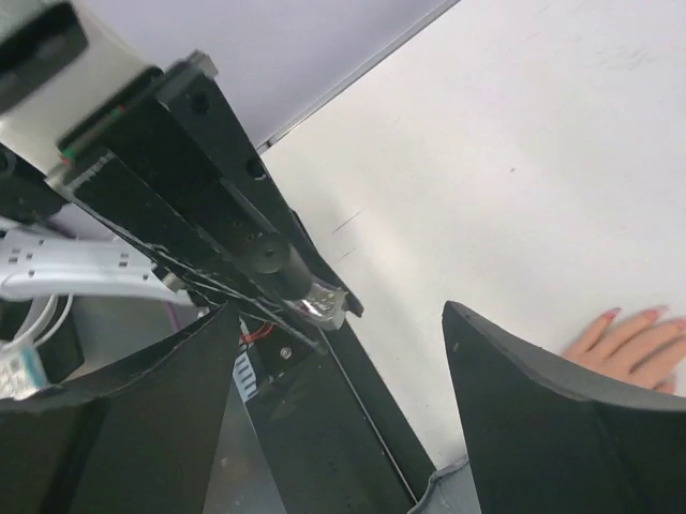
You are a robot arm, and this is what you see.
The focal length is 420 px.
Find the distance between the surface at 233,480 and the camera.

19.2 inches

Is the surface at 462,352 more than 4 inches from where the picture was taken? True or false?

true

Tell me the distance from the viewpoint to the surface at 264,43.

24.3 inches

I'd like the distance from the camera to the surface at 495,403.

3.9 inches

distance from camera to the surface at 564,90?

20.4 inches

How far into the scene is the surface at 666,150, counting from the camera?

17.6 inches

